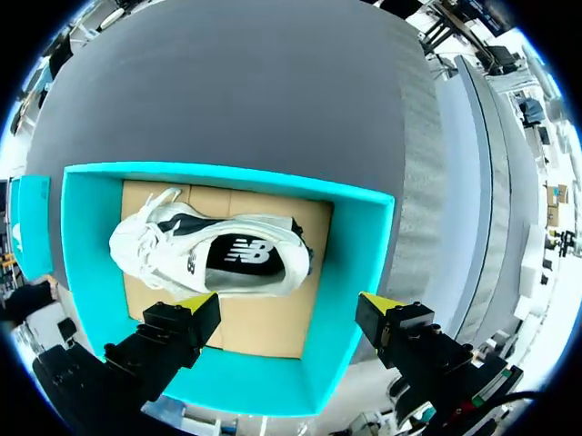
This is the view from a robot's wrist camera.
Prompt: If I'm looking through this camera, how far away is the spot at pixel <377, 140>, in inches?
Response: Estimated at 10.9in.

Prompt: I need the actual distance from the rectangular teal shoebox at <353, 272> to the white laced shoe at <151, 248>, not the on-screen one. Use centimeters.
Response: roughly 21.7cm

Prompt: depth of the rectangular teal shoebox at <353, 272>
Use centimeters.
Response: Maybe 18.3cm.

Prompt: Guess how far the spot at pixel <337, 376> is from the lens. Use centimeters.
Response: About 15.9cm.

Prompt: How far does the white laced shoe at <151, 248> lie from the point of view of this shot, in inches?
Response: 6.7in, roughly.

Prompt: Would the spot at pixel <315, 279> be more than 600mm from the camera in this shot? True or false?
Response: False

